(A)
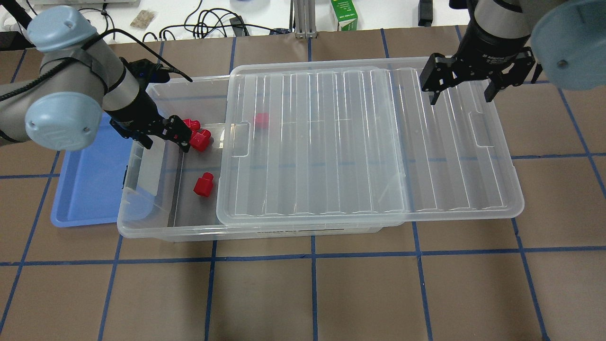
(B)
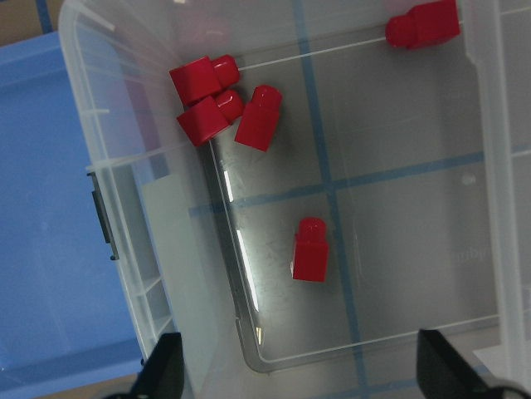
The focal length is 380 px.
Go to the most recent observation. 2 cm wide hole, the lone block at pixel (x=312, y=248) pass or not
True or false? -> false
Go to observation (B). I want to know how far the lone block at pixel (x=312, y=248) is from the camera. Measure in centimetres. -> Its depth is about 36.1 cm.
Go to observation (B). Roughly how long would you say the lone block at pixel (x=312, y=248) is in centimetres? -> That's around 6.2 cm.
